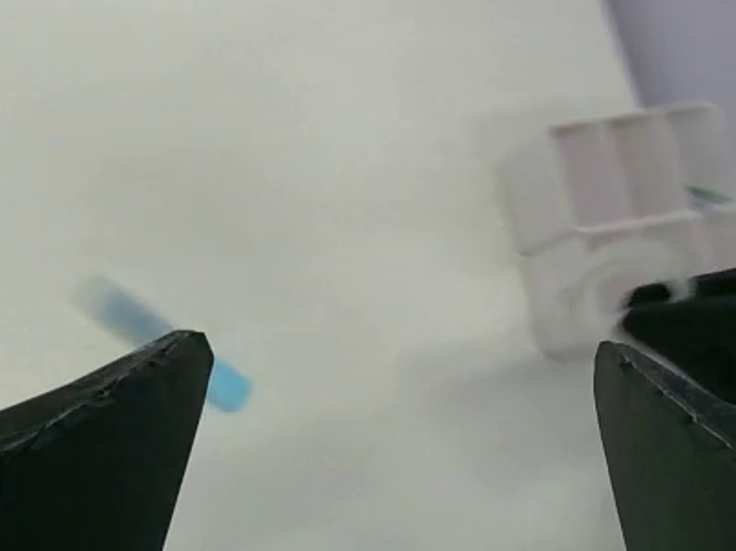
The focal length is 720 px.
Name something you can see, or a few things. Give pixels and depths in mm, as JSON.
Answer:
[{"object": "worktop", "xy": [298, 66], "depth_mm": 560}]

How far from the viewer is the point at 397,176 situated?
577 millimetres

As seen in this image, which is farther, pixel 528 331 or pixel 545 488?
pixel 528 331

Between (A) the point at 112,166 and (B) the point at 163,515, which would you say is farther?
(A) the point at 112,166

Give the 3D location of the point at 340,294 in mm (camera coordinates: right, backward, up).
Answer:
(-19, -521, -14)

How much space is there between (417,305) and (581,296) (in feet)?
0.43

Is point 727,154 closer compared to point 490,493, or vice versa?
point 490,493

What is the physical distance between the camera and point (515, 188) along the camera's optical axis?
61.6 cm

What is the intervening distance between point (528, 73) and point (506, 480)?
0.39 metres

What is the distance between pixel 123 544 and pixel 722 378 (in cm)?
25.0

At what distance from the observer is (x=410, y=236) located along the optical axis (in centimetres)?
56.6

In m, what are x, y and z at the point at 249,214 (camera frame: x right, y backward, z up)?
(-0.081, -0.503, 0.042)

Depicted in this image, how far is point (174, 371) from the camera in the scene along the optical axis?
13.6cm

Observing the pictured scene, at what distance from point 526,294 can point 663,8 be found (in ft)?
1.35

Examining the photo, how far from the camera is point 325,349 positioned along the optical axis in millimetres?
503

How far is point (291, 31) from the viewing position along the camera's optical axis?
22.28 inches

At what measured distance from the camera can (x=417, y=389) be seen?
0.53 m

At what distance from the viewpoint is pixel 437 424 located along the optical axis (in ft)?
1.74
